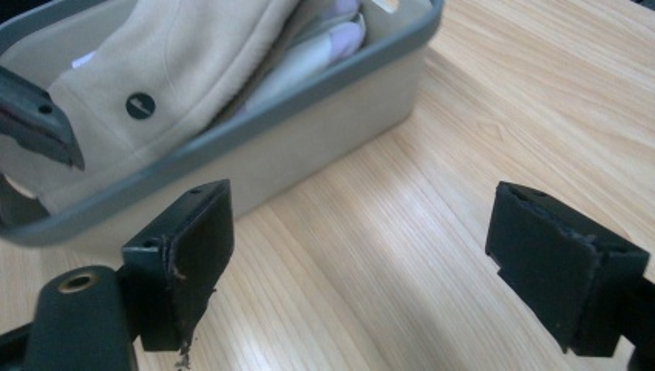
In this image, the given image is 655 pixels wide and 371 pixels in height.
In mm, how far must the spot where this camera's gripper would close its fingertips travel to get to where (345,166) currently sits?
132

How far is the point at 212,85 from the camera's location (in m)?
0.191

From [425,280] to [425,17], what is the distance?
0.146 metres

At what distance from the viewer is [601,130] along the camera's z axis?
0.229 m

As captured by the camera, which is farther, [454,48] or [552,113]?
[454,48]

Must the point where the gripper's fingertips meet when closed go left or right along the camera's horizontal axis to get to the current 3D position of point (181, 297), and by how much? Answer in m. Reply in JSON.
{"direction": "left", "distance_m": 0.038}

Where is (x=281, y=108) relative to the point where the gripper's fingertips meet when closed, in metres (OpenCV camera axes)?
(-0.031, -0.044, 0.052)

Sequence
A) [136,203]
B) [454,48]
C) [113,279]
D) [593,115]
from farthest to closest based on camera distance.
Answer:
[454,48] → [593,115] → [136,203] → [113,279]

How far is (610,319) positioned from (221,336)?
186 mm

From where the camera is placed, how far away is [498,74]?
26.6 cm

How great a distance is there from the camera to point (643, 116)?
23.1cm

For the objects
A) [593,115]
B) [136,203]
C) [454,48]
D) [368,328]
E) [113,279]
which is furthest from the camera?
[454,48]

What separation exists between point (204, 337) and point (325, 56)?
188 millimetres

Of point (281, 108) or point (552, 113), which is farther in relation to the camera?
point (552, 113)

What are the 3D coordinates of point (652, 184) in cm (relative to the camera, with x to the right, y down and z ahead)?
(20.1, 0.0, 20.7)

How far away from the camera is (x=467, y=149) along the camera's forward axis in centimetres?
23.6

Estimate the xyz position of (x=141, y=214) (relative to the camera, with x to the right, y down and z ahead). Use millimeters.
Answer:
(-93, 15, 168)

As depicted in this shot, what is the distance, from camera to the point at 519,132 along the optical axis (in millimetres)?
237

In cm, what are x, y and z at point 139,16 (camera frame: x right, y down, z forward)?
(-11.1, -10.0, 19.7)

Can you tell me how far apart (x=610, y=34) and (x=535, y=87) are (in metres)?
0.088

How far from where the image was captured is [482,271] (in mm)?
194

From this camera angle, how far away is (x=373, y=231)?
0.215m

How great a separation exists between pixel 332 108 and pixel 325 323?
0.122 meters

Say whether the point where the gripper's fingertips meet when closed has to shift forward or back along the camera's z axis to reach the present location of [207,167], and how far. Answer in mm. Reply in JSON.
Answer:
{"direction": "forward", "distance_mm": 57}

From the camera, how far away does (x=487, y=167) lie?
227 millimetres

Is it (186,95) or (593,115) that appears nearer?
(186,95)

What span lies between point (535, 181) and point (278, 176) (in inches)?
6.56
